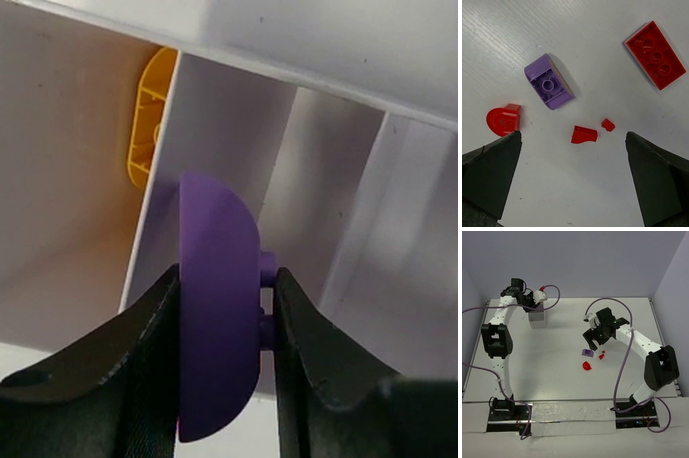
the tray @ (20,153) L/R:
Left.
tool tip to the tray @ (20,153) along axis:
3.3 cm.
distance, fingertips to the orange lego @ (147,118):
8.5 cm.
